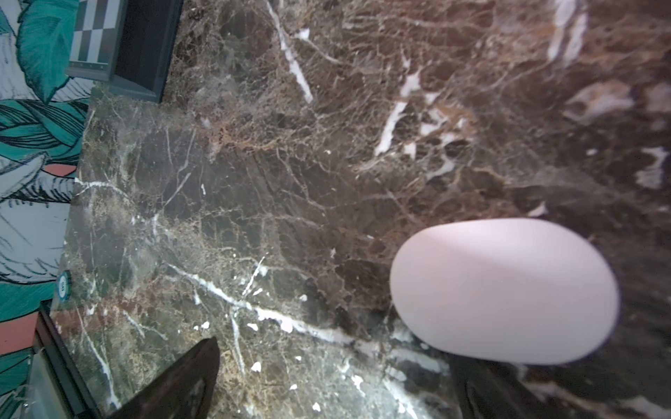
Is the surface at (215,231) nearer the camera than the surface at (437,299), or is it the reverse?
the surface at (437,299)

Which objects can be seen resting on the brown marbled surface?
A pale, smooth, rounded object and a dark grey box-like object with a checkered pattern can be seen on the surface.

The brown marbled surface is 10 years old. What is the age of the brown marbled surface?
The brown marbled surface is 10 years old.

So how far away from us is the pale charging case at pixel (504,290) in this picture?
71 millimeters

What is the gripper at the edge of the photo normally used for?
A gripper is normally used for grasping, holding and moving objects.

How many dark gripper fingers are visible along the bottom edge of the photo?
Two dark gripper fingers are visible along the bottom edge.

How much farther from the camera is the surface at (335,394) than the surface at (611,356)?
45 millimeters

